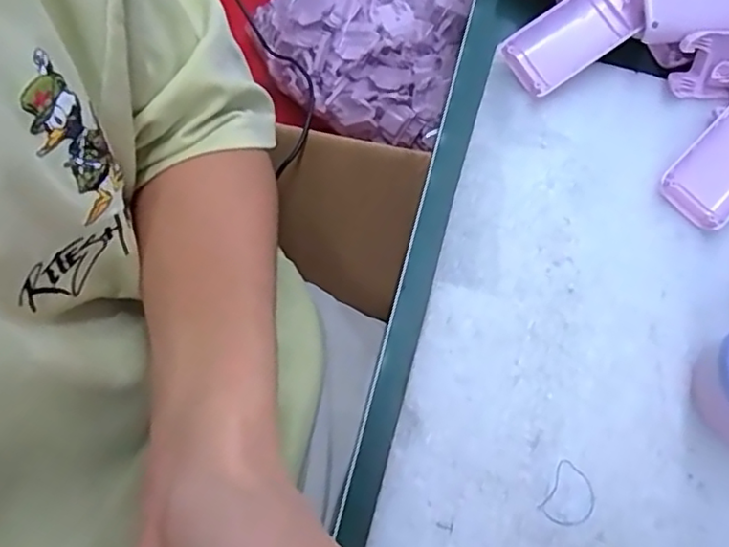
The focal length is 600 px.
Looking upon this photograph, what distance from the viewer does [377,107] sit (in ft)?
1.658

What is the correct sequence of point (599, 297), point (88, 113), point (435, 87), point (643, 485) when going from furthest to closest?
point (435, 87), point (599, 297), point (643, 485), point (88, 113)

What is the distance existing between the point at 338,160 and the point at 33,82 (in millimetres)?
283

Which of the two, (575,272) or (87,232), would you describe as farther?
(575,272)

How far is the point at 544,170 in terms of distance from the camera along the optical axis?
1.106ft

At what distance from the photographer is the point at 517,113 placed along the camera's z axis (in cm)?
35.6

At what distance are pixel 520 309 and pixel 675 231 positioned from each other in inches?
4.01

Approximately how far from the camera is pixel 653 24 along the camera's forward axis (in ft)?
1.041

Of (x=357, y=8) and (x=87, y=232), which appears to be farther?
(x=357, y=8)

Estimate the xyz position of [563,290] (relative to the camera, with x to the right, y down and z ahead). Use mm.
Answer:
(109, 9, 317)

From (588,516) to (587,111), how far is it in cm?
22.8

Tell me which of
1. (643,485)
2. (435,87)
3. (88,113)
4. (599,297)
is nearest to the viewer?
(88,113)

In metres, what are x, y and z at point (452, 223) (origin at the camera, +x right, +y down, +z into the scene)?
(0.052, -0.029, 0.337)

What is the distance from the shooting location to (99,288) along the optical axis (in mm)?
286

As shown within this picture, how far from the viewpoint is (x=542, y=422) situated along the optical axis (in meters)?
0.297

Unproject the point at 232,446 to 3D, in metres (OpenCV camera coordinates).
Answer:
(-0.039, 0.052, 0.202)

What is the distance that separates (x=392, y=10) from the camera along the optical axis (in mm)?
508

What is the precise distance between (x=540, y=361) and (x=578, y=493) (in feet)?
0.209

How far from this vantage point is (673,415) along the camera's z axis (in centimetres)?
29.1

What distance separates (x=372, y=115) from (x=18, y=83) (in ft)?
1.085

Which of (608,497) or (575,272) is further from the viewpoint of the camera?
(575,272)

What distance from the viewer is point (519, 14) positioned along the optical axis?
0.388 m

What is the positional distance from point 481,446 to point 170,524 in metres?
0.151
